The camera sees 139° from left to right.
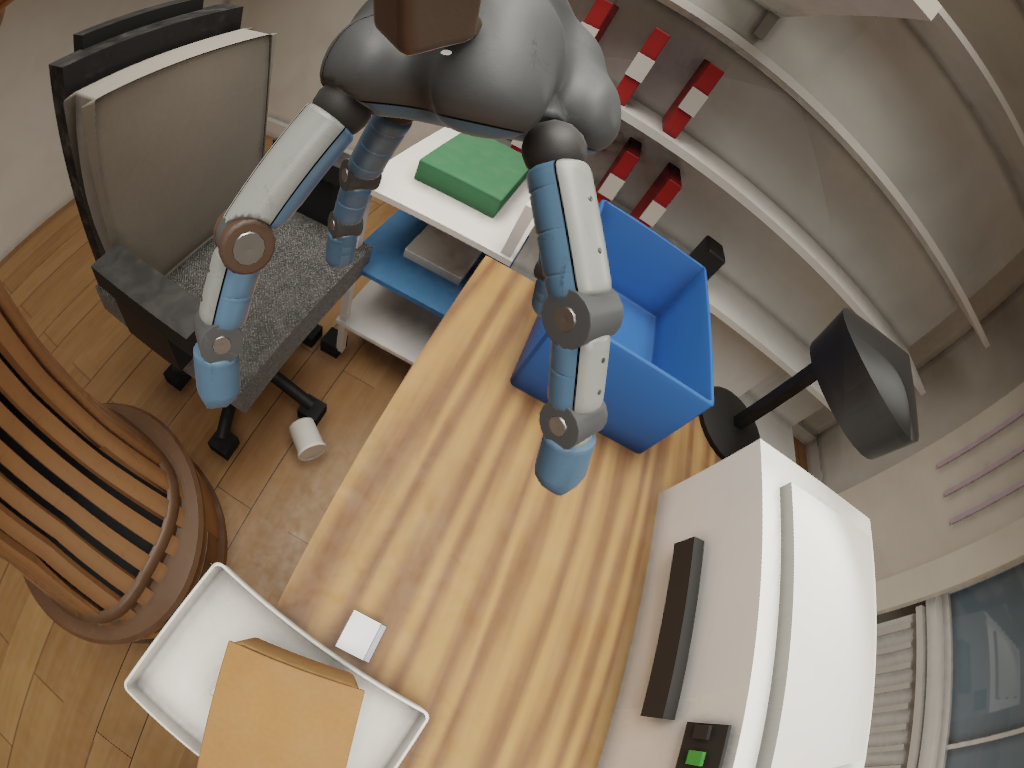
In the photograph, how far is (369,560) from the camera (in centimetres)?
44.4

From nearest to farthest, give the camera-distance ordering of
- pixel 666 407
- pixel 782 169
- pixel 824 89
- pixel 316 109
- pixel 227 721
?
pixel 316 109, pixel 227 721, pixel 666 407, pixel 824 89, pixel 782 169

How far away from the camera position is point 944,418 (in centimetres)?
138.0

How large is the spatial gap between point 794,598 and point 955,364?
238.0 centimetres

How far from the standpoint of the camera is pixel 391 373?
144.7cm

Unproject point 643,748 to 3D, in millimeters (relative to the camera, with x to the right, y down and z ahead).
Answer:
(157, 434, 354)

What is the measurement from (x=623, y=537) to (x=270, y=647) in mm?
495

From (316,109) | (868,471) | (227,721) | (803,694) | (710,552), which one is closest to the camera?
(316,109)

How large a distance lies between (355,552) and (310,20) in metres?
2.31

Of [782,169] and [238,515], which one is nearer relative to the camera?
[238,515]

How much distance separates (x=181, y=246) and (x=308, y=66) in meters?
1.57

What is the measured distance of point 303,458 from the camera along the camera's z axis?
1141 millimetres

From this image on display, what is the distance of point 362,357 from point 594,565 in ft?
3.76

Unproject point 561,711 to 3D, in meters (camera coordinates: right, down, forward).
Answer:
(0.063, 0.415, 0.422)

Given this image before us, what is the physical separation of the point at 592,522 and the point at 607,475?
8.7 cm

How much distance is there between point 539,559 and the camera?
1.733 feet

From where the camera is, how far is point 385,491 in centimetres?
49.6

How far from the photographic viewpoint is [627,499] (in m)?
0.64

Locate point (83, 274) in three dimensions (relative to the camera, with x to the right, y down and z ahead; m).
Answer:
(-1.752, -0.448, 1.047)

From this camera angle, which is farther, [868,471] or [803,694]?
[868,471]

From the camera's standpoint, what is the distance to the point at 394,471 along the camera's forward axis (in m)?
0.52

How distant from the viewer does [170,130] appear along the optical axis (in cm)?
49.3
